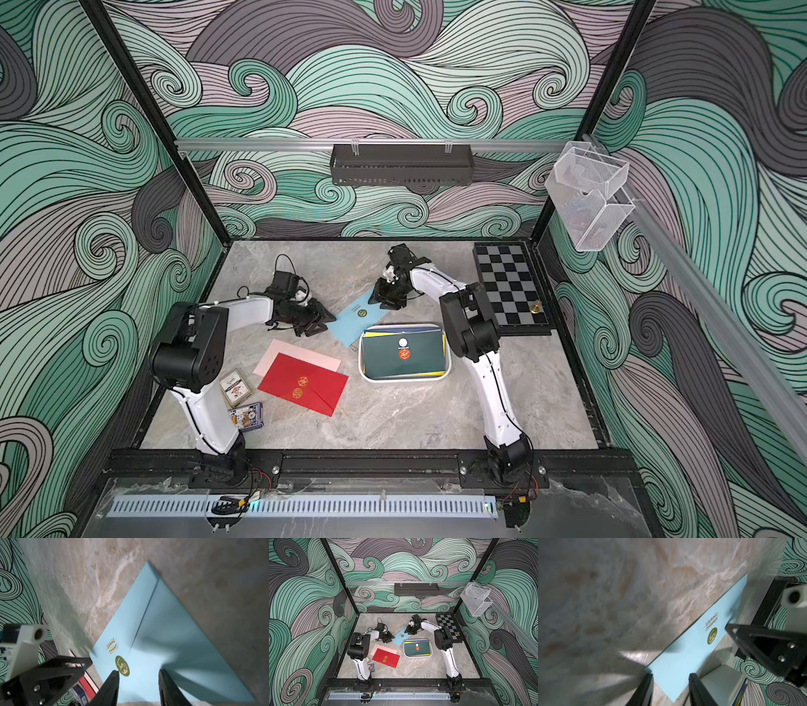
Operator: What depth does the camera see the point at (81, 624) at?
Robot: The distance from the camera to the point at (81, 624) is 194 mm.
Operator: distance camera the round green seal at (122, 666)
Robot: The depth of the round green seal at (122, 666) is 139 mm.
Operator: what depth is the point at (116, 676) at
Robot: The distance from the camera to the point at (116, 676) is 90 mm.
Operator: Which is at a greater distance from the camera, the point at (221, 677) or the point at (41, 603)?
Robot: Between the point at (41, 603) and the point at (221, 677), the one that lies farther from the camera is the point at (41, 603).
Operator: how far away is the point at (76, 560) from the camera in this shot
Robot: From the lens, the point at (76, 560) is about 135 mm away.
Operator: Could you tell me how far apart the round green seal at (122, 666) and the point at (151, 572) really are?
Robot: From the round green seal at (122, 666) to the point at (151, 572) it is 122 mm.
